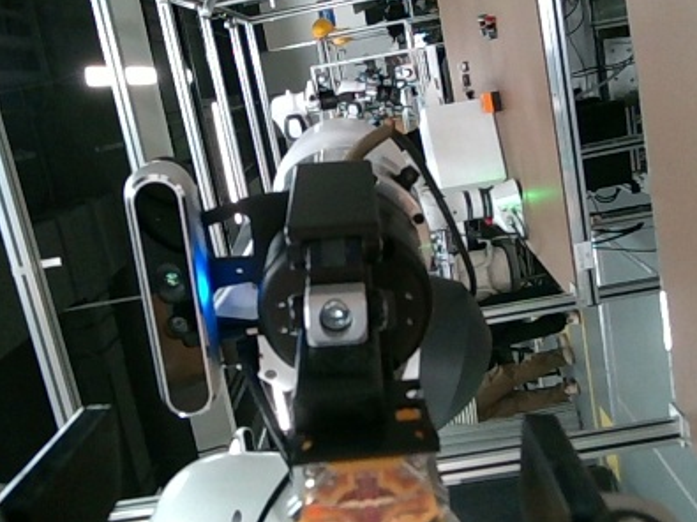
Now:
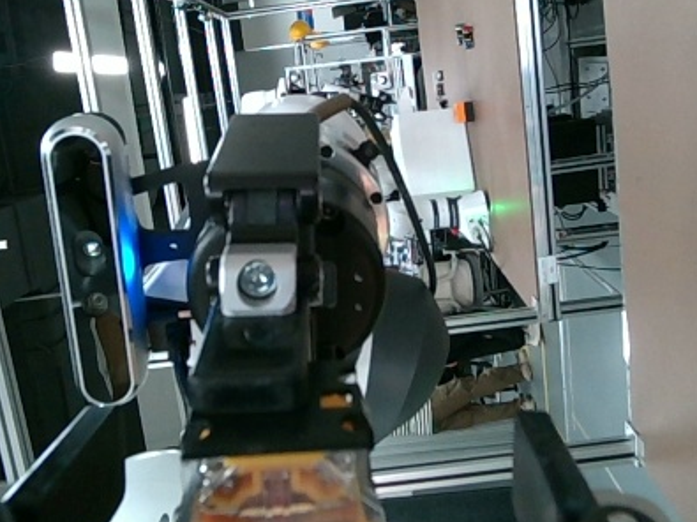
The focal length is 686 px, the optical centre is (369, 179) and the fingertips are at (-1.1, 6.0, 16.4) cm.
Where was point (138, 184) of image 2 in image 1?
[207, 217]
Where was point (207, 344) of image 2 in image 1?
[300, 371]
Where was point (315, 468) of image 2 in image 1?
[396, 469]
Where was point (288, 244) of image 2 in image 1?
[358, 283]
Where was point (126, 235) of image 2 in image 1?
[200, 265]
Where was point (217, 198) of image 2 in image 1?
[296, 246]
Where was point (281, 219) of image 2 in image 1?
[350, 262]
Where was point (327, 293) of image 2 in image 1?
[389, 319]
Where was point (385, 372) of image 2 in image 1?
[433, 371]
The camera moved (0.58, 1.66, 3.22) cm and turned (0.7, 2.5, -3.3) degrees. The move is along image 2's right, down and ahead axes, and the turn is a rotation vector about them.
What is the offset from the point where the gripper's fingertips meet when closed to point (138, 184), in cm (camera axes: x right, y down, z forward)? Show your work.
Same point in image 1: (207, 217)
Lens distortion: small
Corrected for the turn = (207, 217) rotated by (-0.7, -2.5, 3.3) degrees = (173, 216)
Shift in x = 173 - 138 = 35 px
Pixels from centre = 173 - 369 = -196 px
Depth = (focal length * move right - pixels from centre * move ahead) / shift = (686 * 0.58 - (-196) * 3.22) / 35 = (397.88 - (-631.12)) / 35 = 1029 / 35 = 29.4 cm
Right of the camera = (x - centre x) * depth / focal length = (138 - 369) * 29.4 / 686 = -9.9 cm
Down from the camera = (y - centre y) * depth / focal length = (184 - 179) * 29.4 / 686 = 0.2 cm
Offset = (right, down, depth) - fingertips = (-9.9, 0.2, 29.4) - (-1.1, 6.0, 16.4) = (-8.8, -5.8, 13.0) cm
Between the fingers? no
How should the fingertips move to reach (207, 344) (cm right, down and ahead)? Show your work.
Same point in image 1: (300, 371)
Lens distortion: small
Corrected for the turn = (300, 371) rotated by (-0.7, -2.5, 3.3) degrees = (258, 376)
Shift in x = 258 - 207 = 51 px
Pixels from centre = 258 - 369 = -111 px
Depth = (focal length * move right - pixels from centre * move ahead) / shift = (686 * 0.58 - (-111) * 3.22) / 51 = (397.88 - (-357.42)) / 51 = 755.3 / 51 = 14.8 cm
Right of the camera = (x - centre x) * depth / focal length = (207 - 369) * 14.8 / 686 = -3.5 cm
Down from the camera = (y - centre y) * depth / focal length = (344 - 179) * 14.8 / 686 = 3.6 cm
Offset = (right, down, depth) - fingertips = (-3.5, 3.6, 14.8) - (-1.1, 6.0, 16.4) = (-2.4, -2.4, -1.6) cm
Between the fingers? no
